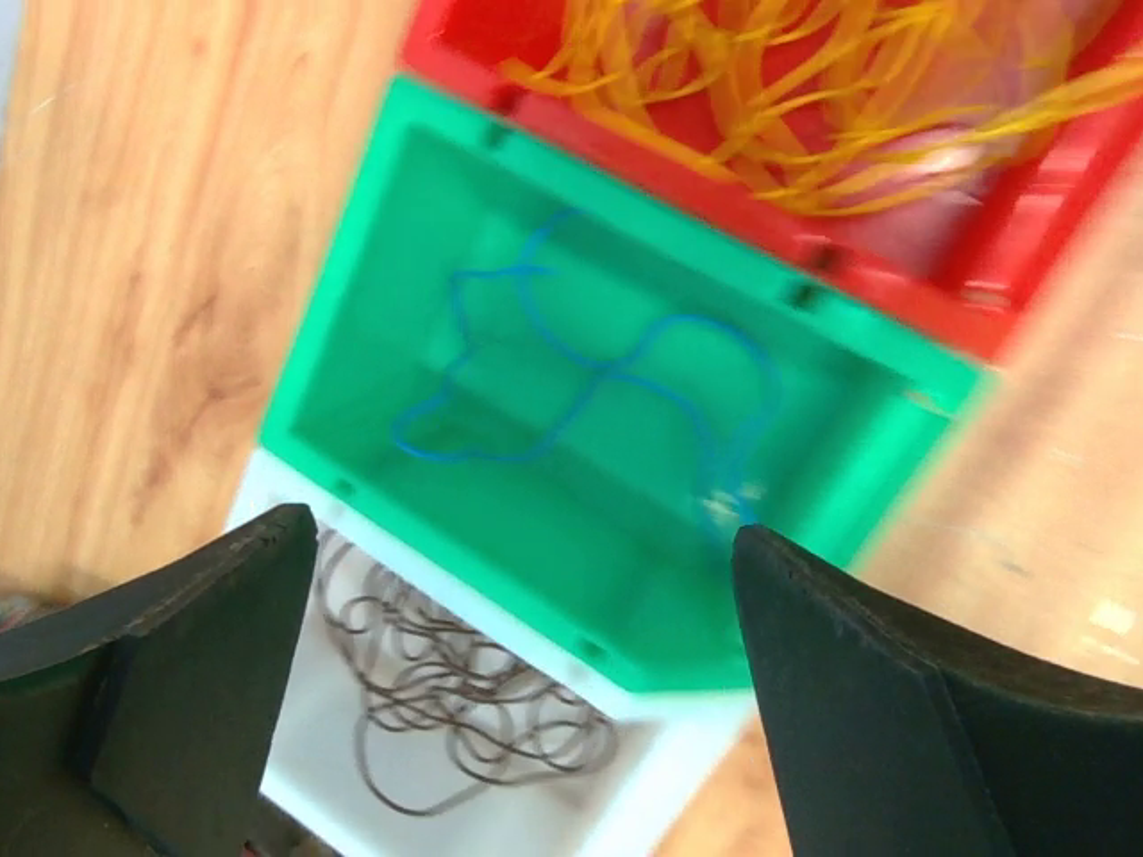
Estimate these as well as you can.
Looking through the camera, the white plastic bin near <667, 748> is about 10.1 inches away.
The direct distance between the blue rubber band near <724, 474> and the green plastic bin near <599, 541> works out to 2.0 inches.
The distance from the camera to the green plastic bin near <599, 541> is 10.6 inches.
